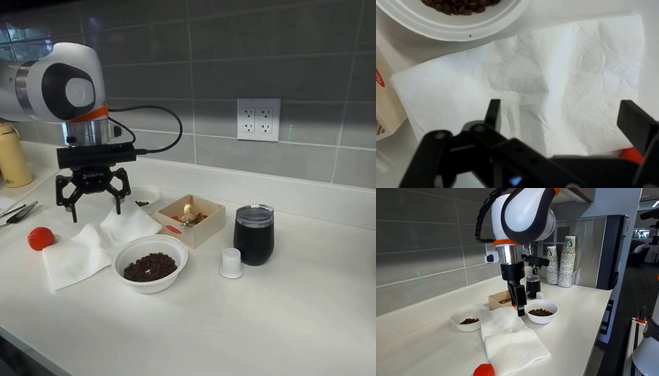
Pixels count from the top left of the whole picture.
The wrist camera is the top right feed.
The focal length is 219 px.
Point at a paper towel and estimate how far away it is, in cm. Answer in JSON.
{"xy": [584, 63], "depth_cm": 25.9}
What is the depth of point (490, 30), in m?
0.194
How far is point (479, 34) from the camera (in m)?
0.194
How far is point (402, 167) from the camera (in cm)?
28.6
